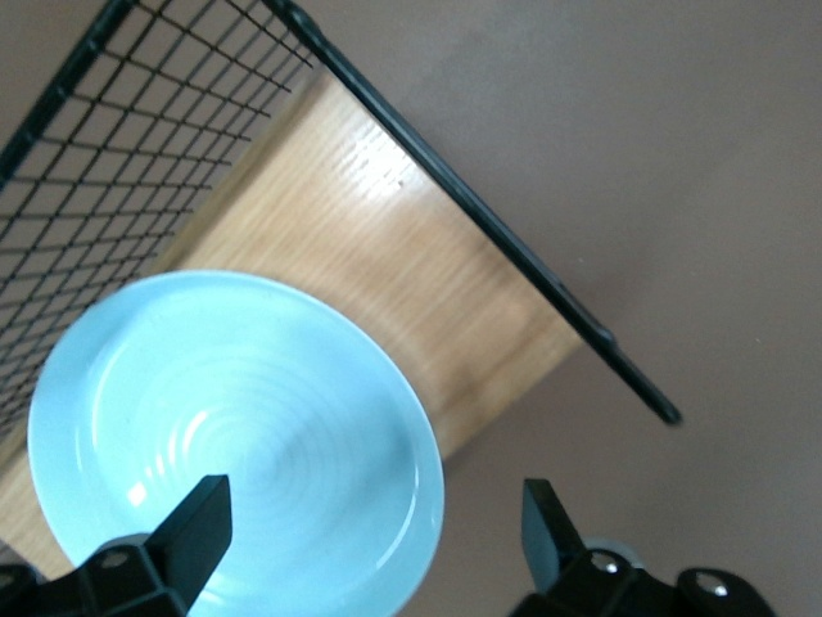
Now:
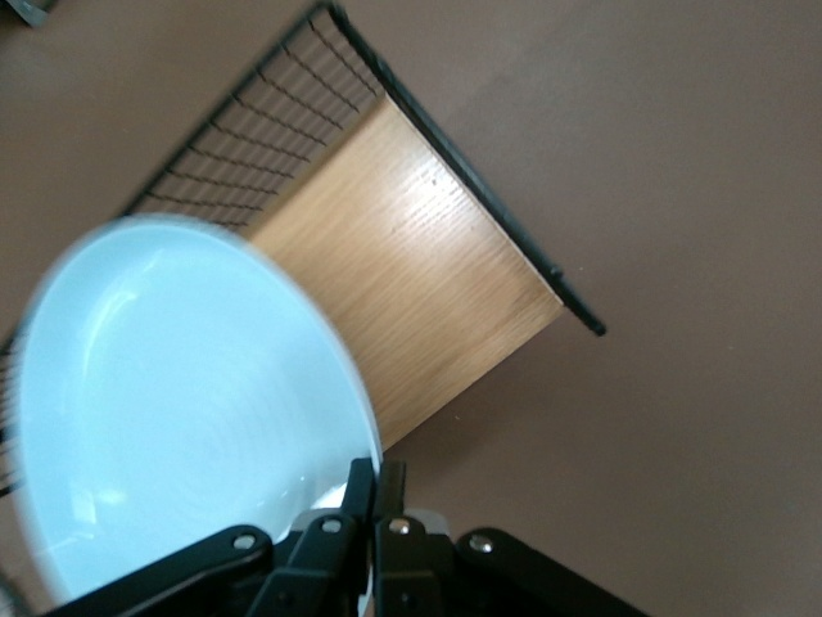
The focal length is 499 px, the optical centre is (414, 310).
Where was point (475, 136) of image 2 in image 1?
[446, 109]
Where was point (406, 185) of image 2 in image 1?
[365, 188]
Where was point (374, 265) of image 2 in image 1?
[331, 297]
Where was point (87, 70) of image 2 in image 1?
out of view
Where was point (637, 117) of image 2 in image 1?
[638, 74]
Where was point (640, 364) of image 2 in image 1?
[653, 363]
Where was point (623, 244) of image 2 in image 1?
[628, 228]
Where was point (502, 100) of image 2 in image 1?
[475, 63]
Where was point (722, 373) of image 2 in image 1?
[746, 366]
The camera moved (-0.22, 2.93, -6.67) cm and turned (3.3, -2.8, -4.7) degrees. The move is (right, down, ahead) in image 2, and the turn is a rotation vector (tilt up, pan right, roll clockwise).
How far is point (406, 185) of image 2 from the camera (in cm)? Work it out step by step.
In image 1: (365, 188)
Lens distortion: small
Corrected for the turn = (365, 188) rotated by (-3.3, 2.8, 4.7) degrees = (399, 216)
Shift in y = 216 − 185 = 31 px
Pixels from centre = 216 − 310 = -94 px
Depth = (focal length × move down − pixels from centre × move ahead) / shift = (499 × 2.93 − (-94) × (-6.67)) / 31 = (1462.07 − 626.98) / 31 = 835.09 / 31 = 26.9 cm
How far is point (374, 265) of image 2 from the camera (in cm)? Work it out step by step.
In image 1: (331, 297)
Lens distortion: small
Corrected for the turn = (331, 297) rotated by (-3.3, 2.8, 4.7) degrees = (356, 320)
Shift in y = 320 − 265 = 55 px
Pixels from centre = 320 − 310 = 10 px
Depth = (focal length × move down − pixels from centre × move ahead) / shift = (499 × 2.93 − 10 × (-6.67)) / 55 = (1462.07 − (-66.7)) / 55 = 1528.77 / 55 = 27.8 cm
